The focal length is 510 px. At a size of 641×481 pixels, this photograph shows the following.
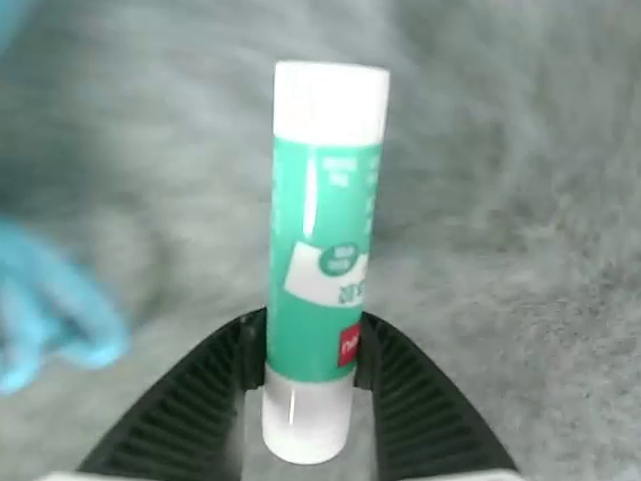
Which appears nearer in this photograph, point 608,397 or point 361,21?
point 361,21

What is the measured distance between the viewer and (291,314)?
0.112 metres

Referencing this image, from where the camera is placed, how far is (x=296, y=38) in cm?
13.3

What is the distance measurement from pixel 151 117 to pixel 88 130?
0.019 meters

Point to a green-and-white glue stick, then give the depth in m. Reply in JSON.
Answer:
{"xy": [322, 246], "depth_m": 0.104}

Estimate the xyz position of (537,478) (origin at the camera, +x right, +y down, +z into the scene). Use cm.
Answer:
(8.4, 9.2, 19.3)

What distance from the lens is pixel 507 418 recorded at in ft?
0.594

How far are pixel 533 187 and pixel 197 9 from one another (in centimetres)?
10.4

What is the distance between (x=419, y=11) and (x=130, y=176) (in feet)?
0.303

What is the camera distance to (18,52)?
0.138m

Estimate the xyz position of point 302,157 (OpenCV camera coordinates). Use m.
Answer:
(-0.003, -0.016, 0.098)

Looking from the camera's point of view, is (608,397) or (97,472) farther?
(608,397)

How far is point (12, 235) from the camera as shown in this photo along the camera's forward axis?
0.497 feet

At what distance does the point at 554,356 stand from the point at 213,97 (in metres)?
0.137

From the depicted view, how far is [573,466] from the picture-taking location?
0.623ft

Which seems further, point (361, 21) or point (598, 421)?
point (598, 421)

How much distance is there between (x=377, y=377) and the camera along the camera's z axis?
10.8 centimetres

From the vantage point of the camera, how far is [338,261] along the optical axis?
0.347ft
